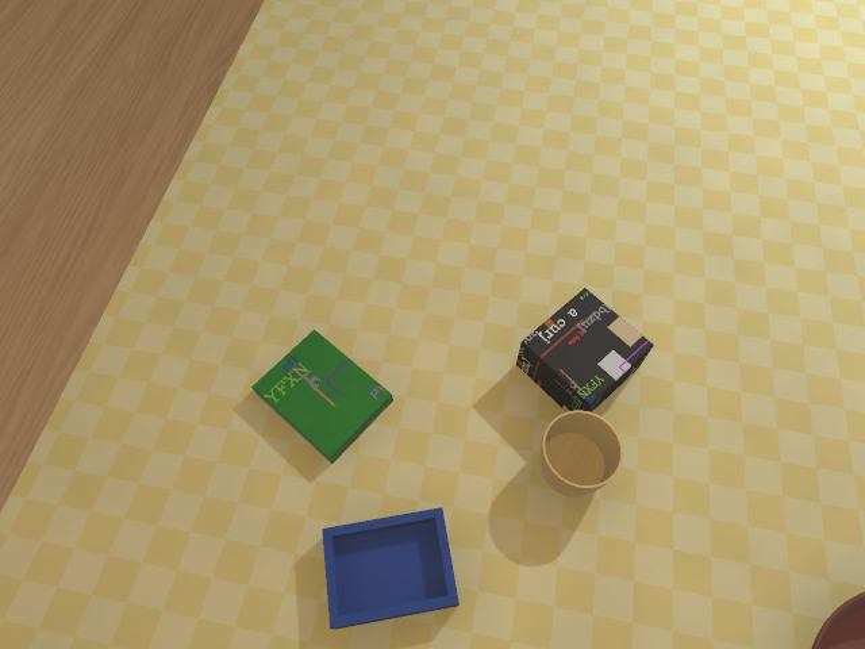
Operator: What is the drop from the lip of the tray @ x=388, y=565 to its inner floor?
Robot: 13 mm.
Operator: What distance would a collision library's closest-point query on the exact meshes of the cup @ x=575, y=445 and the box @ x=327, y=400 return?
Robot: 116 mm.
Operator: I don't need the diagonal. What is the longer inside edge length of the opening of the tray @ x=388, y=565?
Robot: 70 mm.
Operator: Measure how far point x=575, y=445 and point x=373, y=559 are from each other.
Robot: 165 mm.
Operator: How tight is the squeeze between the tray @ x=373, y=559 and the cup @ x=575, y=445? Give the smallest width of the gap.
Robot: 75 mm.
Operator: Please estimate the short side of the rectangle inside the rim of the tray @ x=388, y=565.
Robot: 49 mm.
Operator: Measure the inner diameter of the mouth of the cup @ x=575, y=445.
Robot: 51 mm.
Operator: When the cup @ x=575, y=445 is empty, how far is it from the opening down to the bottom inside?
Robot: 35 mm.
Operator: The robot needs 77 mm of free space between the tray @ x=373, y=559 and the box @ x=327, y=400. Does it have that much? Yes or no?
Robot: No.
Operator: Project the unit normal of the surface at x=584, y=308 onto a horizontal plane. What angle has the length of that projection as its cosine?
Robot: 90°.
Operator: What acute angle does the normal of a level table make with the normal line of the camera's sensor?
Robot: 29°.
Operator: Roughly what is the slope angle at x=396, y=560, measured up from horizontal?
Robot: 0°.
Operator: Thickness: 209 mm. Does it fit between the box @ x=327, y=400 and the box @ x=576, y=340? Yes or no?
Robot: No.
